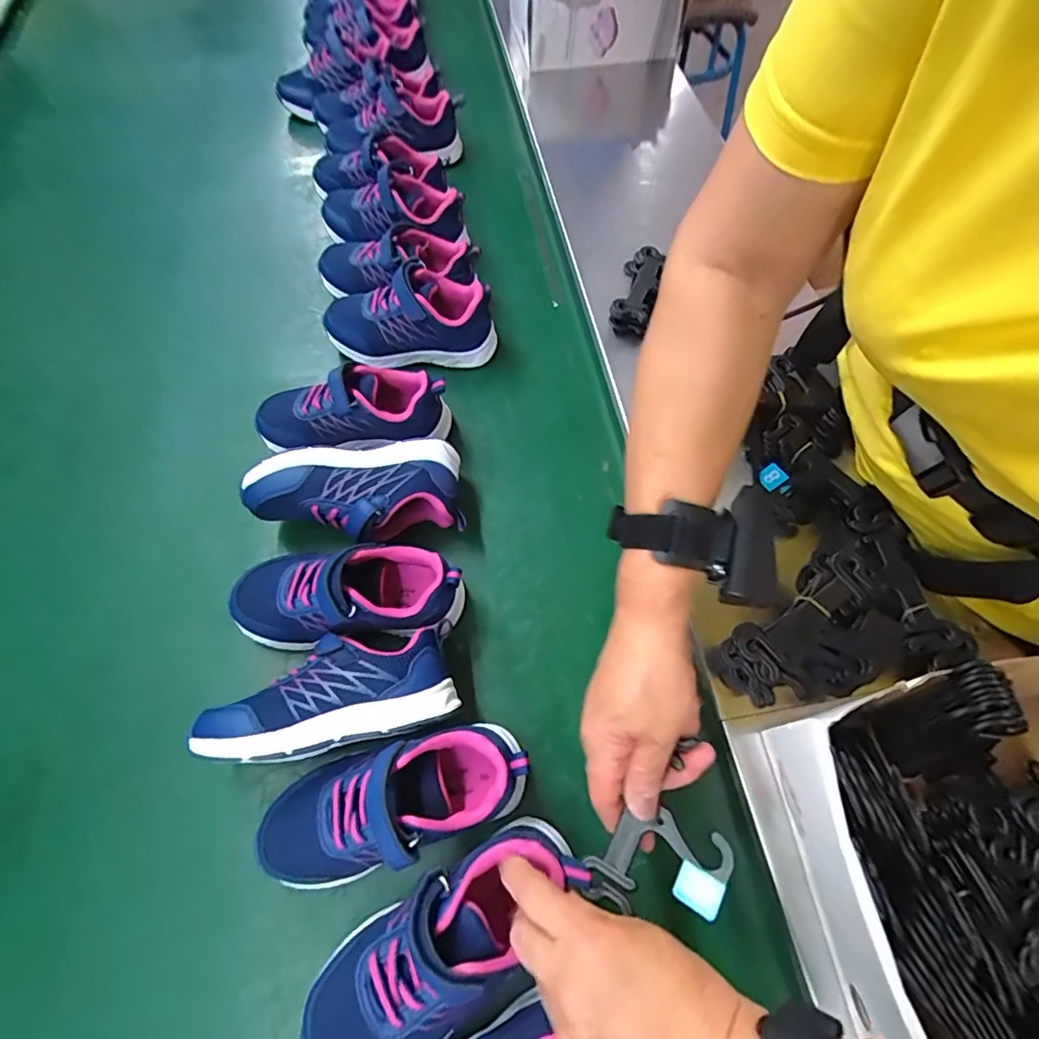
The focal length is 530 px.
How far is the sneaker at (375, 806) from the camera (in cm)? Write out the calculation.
Edges: (254, 849), (530, 765)
True span across the view ≈ 18.3 cm
Span in pixels = sqrt((530 - 254)^2 + (849 - 765)^2) = 288 px
Distance = focal length * true span / span in pixels = 530 * 18.3 / 288 = 33.7 cm
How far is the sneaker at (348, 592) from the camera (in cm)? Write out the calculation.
Edges: (230, 614), (463, 580)
True span across the view ≈ 17.5 cm
Span in pixels = sqrt((463 - 230)^2 + (614 - 580)^2) = 235 px
Distance = focal length * true span / span in pixels = 530 * 17.5 / 235 = 39.5 cm
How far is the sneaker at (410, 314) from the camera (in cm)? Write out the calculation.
Edges: (323, 321), (494, 324)
True span across the view ≈ 17.1 cm
Span in pixels = sqrt((494 - 323)^2 + (324 - 321)^2) = 171 px
Distance = focal length * true span / span in pixels = 530 * 17.1 / 171 = 53.0 cm
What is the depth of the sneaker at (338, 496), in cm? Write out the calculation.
Edges: (241, 502), (459, 485)
True span across the view ≈ 17.7 cm
Span in pixels = sqrt((459 - 241)^2 + (502 - 485)^2) = 219 px
Distance = focal length * true span / span in pixels = 530 * 17.7 / 219 = 42.8 cm
